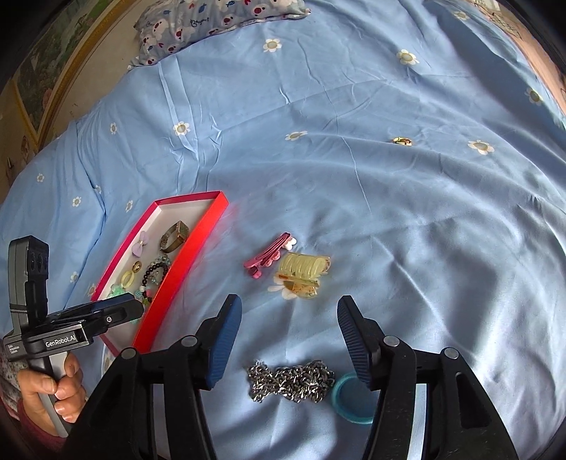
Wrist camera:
In this image, the depth of the box seen at (184,269) is roughly 259 mm.
The pink hair clip seen at (269,255) has a depth from the camera of 218 mm.
From where the picture was taken, the surface at (328,382) is about 120 mm away.
From the look of it, the surface at (222,301) is 207 mm from the camera.
The surface at (387,258) lies at roughly 170 mm from the camera.
